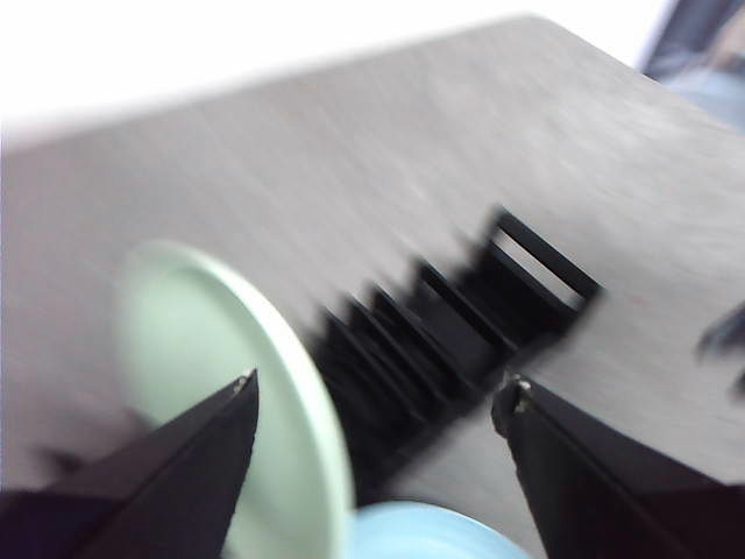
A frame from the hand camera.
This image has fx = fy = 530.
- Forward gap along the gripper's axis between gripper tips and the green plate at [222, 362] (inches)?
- 6.5 inches
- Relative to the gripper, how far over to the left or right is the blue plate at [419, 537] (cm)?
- 2.7 centimeters right
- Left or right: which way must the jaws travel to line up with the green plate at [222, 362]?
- left
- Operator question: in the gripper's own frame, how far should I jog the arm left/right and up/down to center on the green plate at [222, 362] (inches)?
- 3.7 inches left, 3.4 inches down
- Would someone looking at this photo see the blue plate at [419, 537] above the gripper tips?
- no
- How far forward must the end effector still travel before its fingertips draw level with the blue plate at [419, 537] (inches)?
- 6.8 inches
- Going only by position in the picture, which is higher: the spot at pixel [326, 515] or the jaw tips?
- the jaw tips
